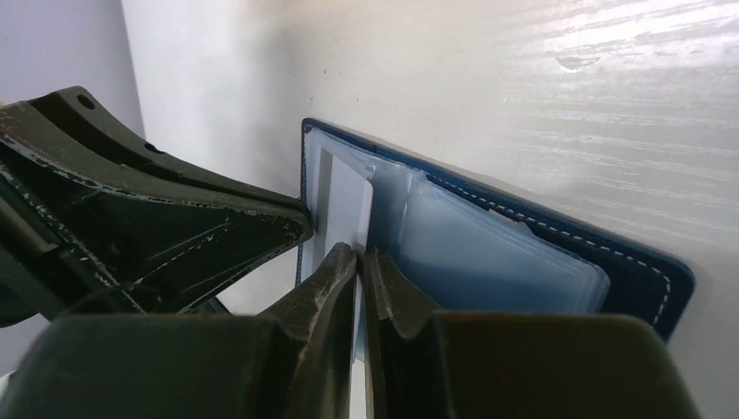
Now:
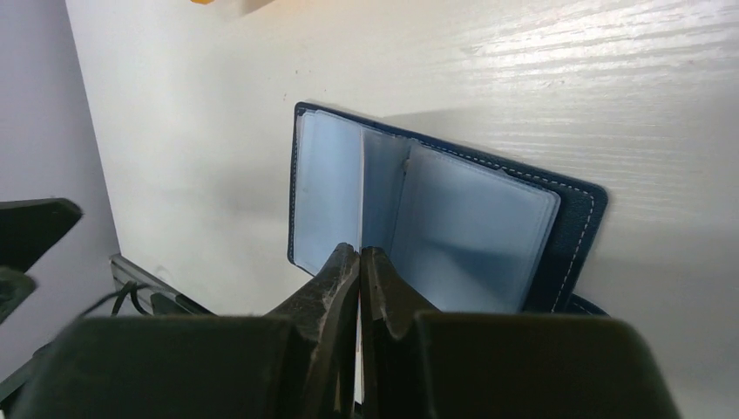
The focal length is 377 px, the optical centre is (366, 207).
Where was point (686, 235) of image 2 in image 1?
out of view
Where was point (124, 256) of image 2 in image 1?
hidden
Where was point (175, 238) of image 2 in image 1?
hidden
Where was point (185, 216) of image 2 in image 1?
hidden
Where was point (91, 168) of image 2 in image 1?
hidden
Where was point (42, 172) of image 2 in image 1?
hidden
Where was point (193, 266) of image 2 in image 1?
hidden
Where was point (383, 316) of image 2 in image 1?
on the gripper
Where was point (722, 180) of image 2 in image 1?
out of view
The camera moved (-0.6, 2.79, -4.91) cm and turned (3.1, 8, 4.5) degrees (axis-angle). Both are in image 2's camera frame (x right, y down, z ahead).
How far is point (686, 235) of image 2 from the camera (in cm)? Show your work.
In image 1: out of view, so can't triangulate
Depth by eye: about 11.4 cm
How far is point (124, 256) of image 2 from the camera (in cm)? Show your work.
In image 1: hidden, so can't triangulate
Depth by eye: about 57.4 cm
